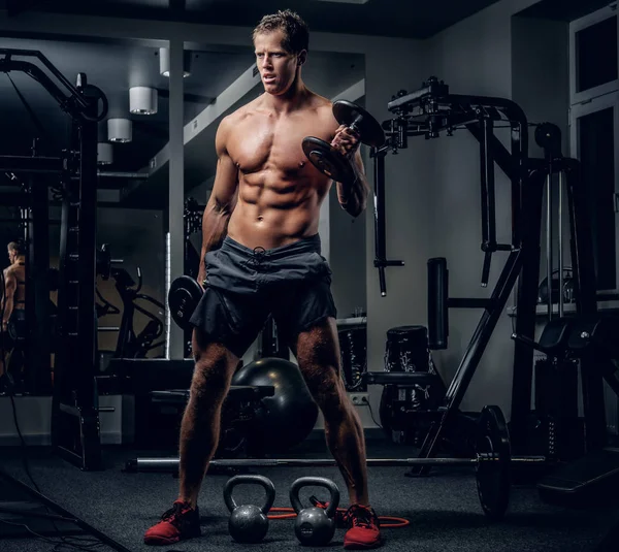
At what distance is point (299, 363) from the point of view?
2.75 metres

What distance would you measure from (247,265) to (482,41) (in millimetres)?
3844

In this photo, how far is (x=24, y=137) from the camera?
10883mm

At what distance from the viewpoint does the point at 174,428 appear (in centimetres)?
573

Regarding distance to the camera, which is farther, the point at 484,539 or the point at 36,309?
the point at 36,309

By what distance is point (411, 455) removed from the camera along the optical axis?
5266mm

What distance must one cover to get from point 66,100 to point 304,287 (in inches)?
95.3

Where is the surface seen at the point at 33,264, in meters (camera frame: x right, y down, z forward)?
(-1.67, -0.07, 5.79)

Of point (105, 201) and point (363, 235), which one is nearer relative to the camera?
point (363, 235)

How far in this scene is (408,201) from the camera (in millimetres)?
6613

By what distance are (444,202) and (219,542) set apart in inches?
160

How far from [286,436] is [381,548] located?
216 cm

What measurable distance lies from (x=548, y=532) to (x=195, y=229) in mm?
4110

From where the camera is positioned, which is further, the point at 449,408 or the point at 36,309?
the point at 36,309

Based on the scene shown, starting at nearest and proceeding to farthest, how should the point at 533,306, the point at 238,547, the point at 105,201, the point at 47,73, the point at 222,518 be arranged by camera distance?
the point at 238,547
the point at 222,518
the point at 533,306
the point at 47,73
the point at 105,201

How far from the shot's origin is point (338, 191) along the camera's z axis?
2.79m

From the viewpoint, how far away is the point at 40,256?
5.73 meters

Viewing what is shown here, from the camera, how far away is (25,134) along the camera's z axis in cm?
1071

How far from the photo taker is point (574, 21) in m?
5.86

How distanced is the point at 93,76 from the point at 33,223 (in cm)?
262

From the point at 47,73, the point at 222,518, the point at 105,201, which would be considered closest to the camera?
the point at 222,518

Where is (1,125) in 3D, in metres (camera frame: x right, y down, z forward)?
(-3.28, -1.61, 10.19)

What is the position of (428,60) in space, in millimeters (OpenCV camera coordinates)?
(830, -1503, 6660)
